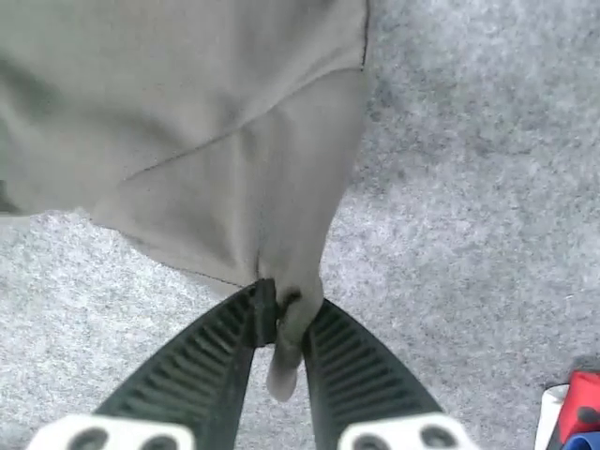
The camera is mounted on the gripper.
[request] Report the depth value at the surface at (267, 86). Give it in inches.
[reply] 6.3 inches
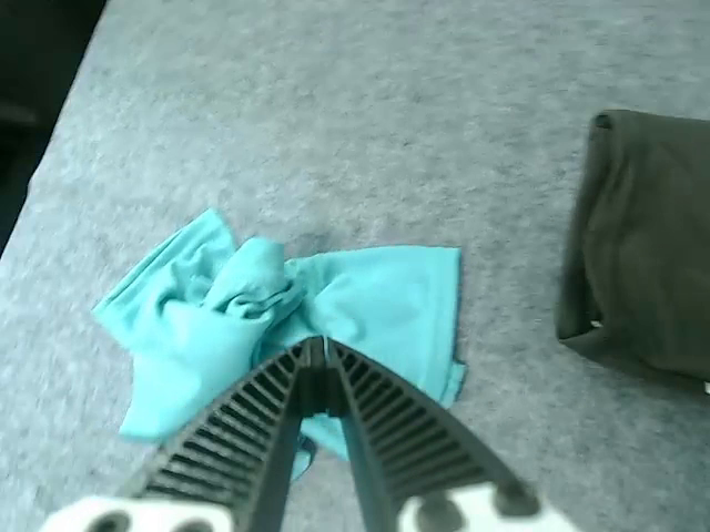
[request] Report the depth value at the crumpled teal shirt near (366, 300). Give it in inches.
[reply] 12.8 inches
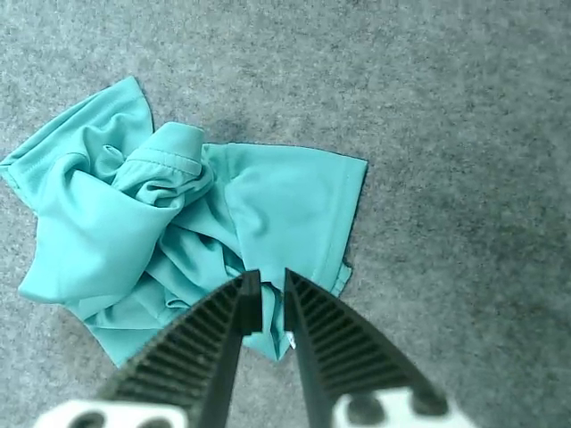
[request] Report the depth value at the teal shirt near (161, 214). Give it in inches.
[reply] 8.8 inches
